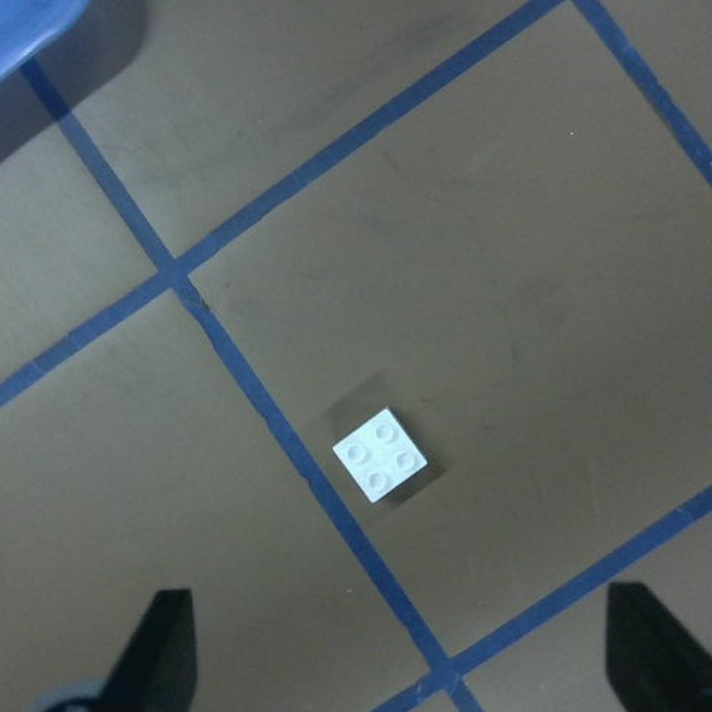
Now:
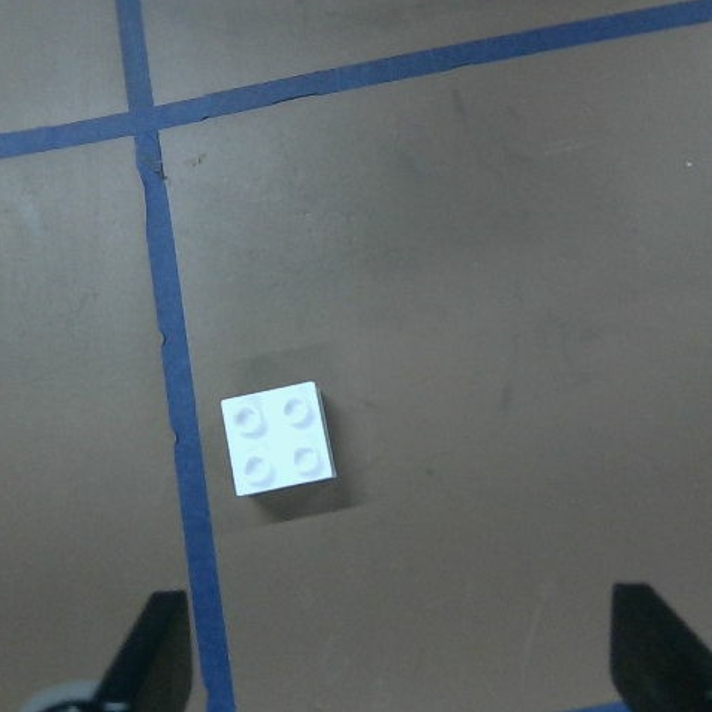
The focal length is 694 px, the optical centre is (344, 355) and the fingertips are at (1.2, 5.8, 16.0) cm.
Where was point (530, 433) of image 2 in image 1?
[541, 371]
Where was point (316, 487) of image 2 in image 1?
[419, 473]
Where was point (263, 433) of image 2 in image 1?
[370, 457]
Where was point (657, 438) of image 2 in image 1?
[626, 336]
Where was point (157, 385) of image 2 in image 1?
[277, 452]
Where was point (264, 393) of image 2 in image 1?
[358, 430]
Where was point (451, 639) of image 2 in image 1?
[545, 523]
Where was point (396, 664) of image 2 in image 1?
[517, 555]
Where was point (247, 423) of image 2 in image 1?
[356, 455]
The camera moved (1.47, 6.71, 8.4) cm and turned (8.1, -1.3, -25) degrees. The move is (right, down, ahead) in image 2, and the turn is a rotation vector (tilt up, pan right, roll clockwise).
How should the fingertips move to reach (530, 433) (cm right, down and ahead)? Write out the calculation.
Match in image 1: (541, 371)
Lens distortion: small
Corrected for the turn = (541, 371) rotated by (-8.1, 1.3, 25) degrees = (515, 556)
Disparity in y = 556 − 433 = 123 px
Pixels from centre = 556 − 355 = 201 px
Depth = (focal length × move down − pixels from centre × move ahead) ÷ disparity = (694 × 6.71 − 201 × 8.4) ÷ 123 = (4656.74 − 1688.4) ÷ 123 = 2968.34 ÷ 123 = 24.1 cm
Right of the camera = (x − centre x) × depth ÷ focal length = (530 − 344) × 24.1 ÷ 694 = 6.5 cm
Down from the camera = (y − centre y) × depth ÷ focal length = (433 − 355) × 24.1 ÷ 694 = 2.7 cm
From the fingertips = (right, down, depth) − fingertips = (6.5, 2.7, 24.1) − (1.2, 5.8, 16.0) = (5.3, -3.1, 8.1) cm
If I closed now, would that point be between the fingertips? no
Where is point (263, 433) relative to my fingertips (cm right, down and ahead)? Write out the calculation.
Match in image 1: (370, 457)
Lens distortion: small
Corrected for the turn = (370, 457) rotated by (-8.1, 1.3, 25) degrees = (318, 562)
Disparity in y = 562 − 433 = 129 px
Pixels from centre = 562 − 355 = 207 px
Depth = (focal length × move down − pixels from centre × move ahead) ÷ disparity = (694 × 6.71 − 207 × 8.4) ÷ 129 = (4656.74 − 1738.8) ÷ 129 = 2917.94 ÷ 129 = 22.6 cm
Right of the camera = (x − centre x) × depth ÷ focal length = (263 − 344) × 22.6 ÷ 694 = -2.6 cm
Down from the camera = (y − centre y) × depth ÷ focal length = (433 − 355) × 22.6 ÷ 694 = 2.5 cm
From the fingertips = (right, down, depth) − fingertips = (-2.6, 2.5, 22.6) − (1.2, 5.8, 16.0) = (-3.8, -3.3, 6.6) cm
If I closed now, would that point be between the fingertips? no
